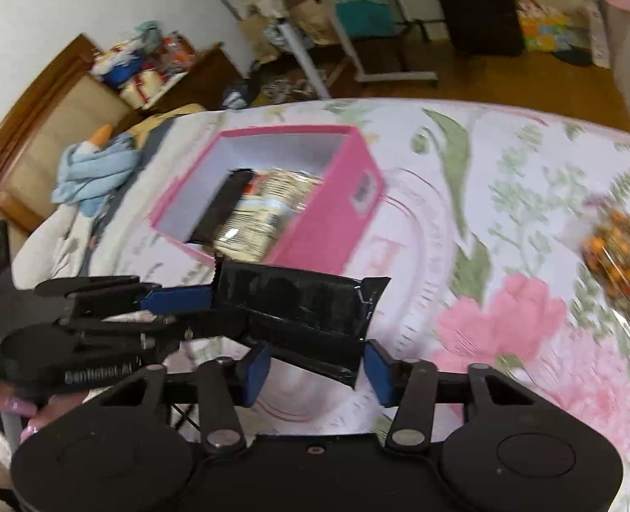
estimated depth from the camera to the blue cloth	85.6cm
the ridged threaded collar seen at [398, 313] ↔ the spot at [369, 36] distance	no ridged threaded collar visible
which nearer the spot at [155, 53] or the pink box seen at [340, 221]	the pink box seen at [340, 221]
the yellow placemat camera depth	not in frame
